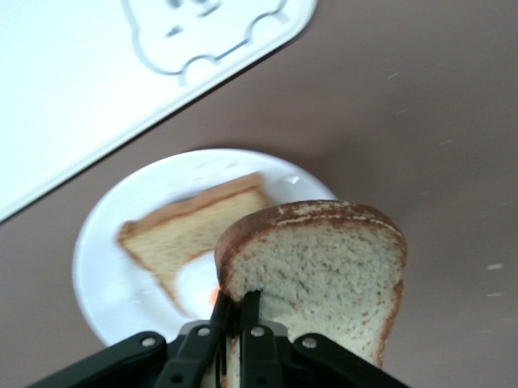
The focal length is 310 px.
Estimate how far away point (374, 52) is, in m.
0.236
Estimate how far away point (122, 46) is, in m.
0.217
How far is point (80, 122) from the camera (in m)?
0.231
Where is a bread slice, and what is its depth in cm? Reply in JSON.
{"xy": [179, 232], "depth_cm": 23.2}
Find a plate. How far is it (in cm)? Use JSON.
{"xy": [123, 302], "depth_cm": 26.3}
